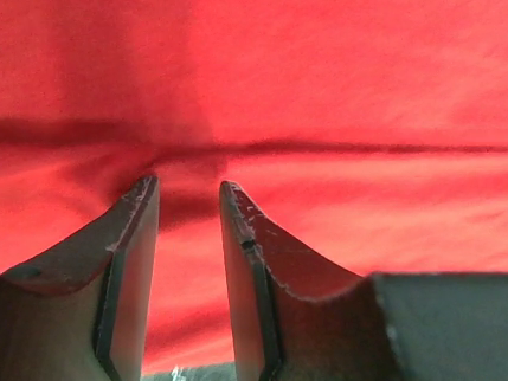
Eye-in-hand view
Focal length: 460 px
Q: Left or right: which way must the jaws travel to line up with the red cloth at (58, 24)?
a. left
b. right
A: a. left
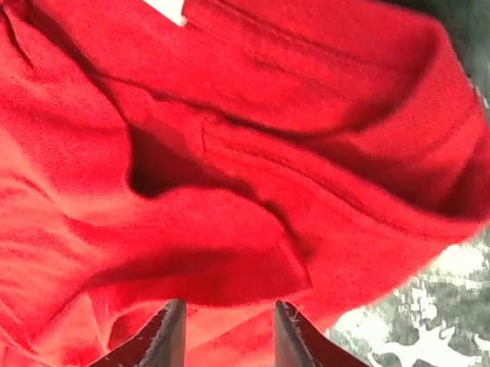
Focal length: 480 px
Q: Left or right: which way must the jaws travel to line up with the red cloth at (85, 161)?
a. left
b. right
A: a. left
